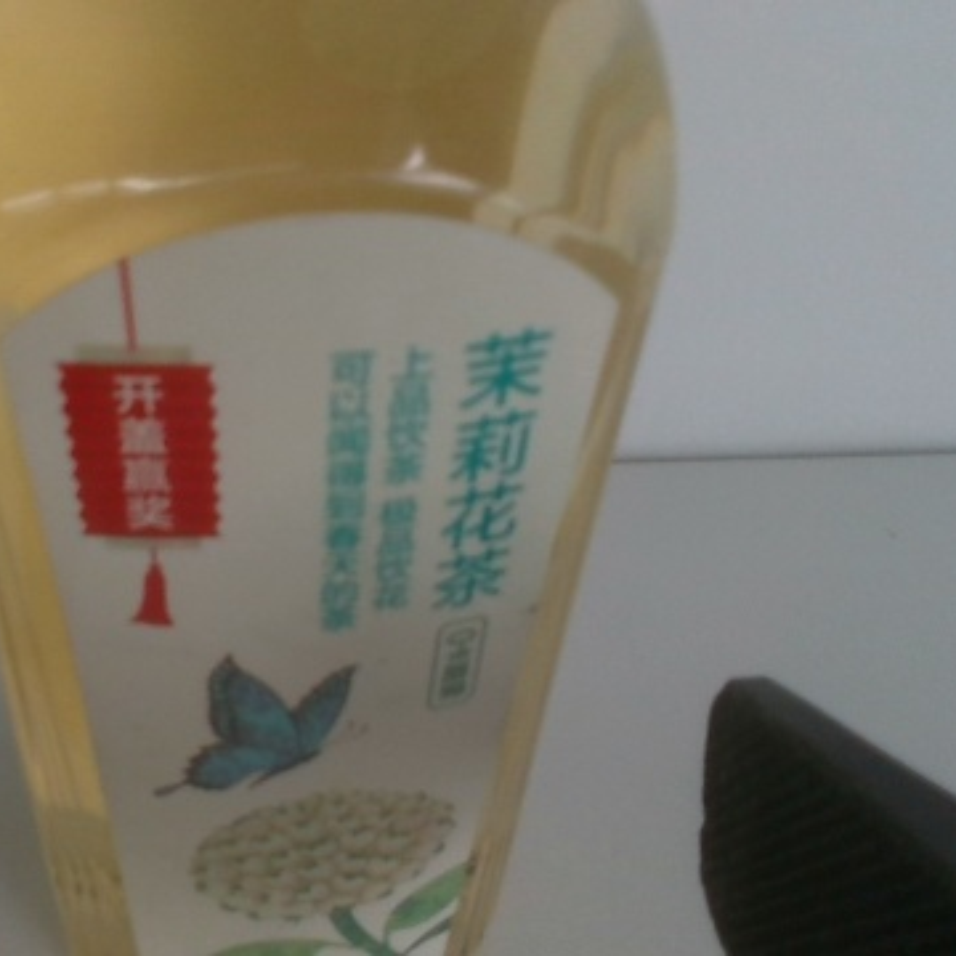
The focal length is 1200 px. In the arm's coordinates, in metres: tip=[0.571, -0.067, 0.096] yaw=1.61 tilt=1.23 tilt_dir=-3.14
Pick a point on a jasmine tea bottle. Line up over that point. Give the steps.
Jasmine tea bottle: pixel (261, 479)
Spot straight below the gripper: (352, 791)
Offset right in the picture ≈ -0.011 m
Offset up in the picture ≈ 0.002 m
Picture right, in the arm's axes = (cos(yaw), sin(yaw)) = (cos(1.61), sin(1.61)) = (-0.039, 0.999)
Picture up, in the arm's axes = (-sin(yaw), cos(yaw)) = (-0.999, -0.039)
Move = offset right × picture right + offset up × picture up = -0.011 × (-0.039, 0.999) + 0.002 × (-0.999, -0.039) = (-0.002, -0.011) m
New position = tip + move = (0.571, -0.067) + (-0.002, -0.011) = (0.569, -0.078) m
Distance to move = √((-0.002)² + (-0.011)²) = 0.011 m
Lined up before moving (within 0.02 m)? 0.011 < 0.02, so yes
